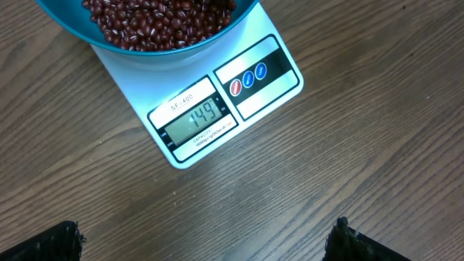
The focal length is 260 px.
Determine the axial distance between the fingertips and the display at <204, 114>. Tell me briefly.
The display at <204, 114> is 164 mm ahead.

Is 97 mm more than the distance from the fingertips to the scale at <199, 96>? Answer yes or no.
no

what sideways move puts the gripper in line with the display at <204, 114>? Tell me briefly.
That's 3 mm left.

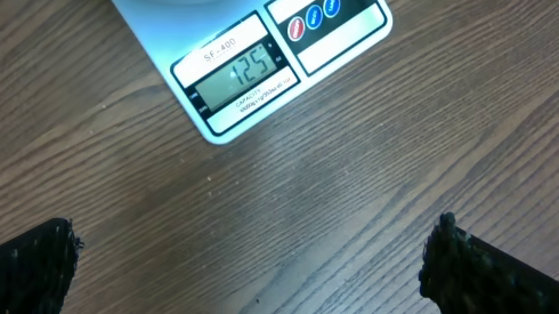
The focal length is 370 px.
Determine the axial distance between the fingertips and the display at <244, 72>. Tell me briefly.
The display at <244, 72> is 162 mm ahead.

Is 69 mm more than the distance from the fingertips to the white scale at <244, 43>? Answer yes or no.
no

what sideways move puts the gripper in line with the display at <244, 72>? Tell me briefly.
That's 8 mm left.

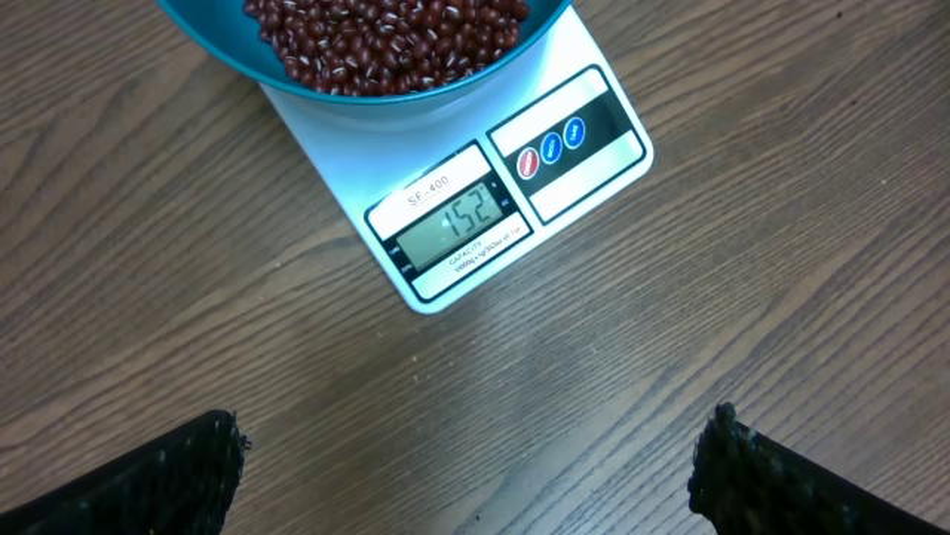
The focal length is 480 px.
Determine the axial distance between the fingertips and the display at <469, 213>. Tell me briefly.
The display at <469, 213> is 164 mm ahead.

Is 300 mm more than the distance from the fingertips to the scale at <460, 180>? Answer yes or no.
yes

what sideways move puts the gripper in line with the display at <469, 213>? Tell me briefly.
That's 3 mm left.

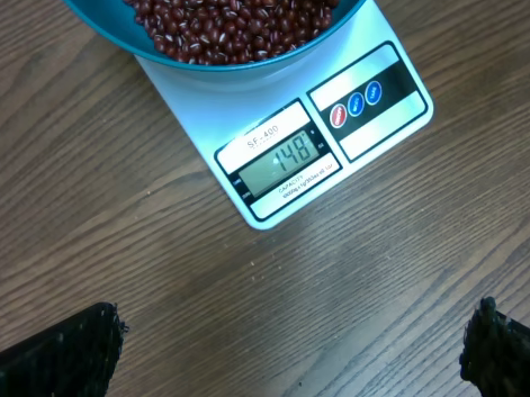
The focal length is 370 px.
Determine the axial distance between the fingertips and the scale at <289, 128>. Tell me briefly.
The scale is 167 mm ahead.

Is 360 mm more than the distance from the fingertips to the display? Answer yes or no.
yes

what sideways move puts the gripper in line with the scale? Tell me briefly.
That's 6 mm left.

